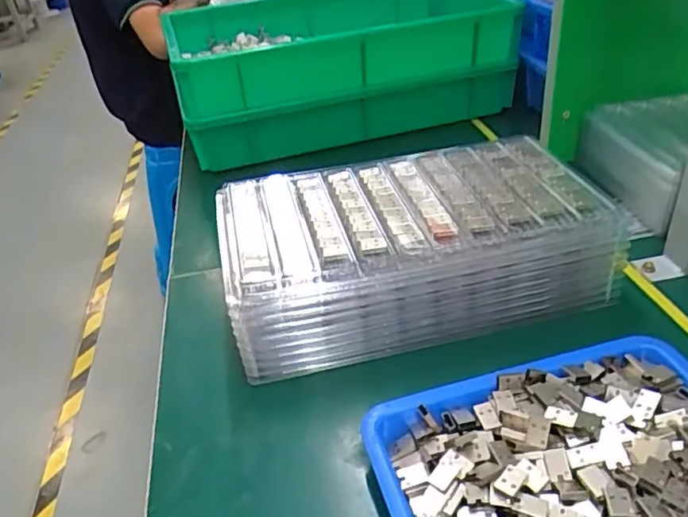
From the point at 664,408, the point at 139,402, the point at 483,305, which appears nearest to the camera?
the point at 664,408

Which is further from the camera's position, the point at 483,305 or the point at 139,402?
the point at 139,402

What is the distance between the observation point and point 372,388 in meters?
0.43

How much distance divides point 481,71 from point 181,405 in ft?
1.85

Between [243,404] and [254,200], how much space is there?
7.29 inches

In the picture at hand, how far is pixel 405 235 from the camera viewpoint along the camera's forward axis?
1.469 feet

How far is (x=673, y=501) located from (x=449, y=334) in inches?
7.49

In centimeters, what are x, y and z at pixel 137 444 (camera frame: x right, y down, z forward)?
(-62.1, 55.6, 178.7)

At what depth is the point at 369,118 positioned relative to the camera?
754mm

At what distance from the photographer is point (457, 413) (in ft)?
1.23

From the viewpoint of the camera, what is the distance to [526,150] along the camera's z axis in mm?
530

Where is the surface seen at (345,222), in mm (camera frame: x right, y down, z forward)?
(2, -28, 467)

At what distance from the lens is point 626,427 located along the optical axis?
1.111ft

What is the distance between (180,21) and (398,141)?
39.2cm

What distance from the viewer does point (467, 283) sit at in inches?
16.87

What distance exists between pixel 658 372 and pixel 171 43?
637mm

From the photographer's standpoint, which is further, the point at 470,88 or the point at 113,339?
the point at 113,339

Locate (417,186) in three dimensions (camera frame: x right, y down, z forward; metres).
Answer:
(0.062, -0.060, 0.500)

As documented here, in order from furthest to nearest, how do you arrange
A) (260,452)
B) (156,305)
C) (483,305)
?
(156,305) > (483,305) > (260,452)

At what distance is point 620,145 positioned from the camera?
0.53 meters

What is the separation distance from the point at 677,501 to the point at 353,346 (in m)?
0.22

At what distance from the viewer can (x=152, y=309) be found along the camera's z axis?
2.07 meters

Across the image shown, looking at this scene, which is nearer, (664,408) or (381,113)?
(664,408)
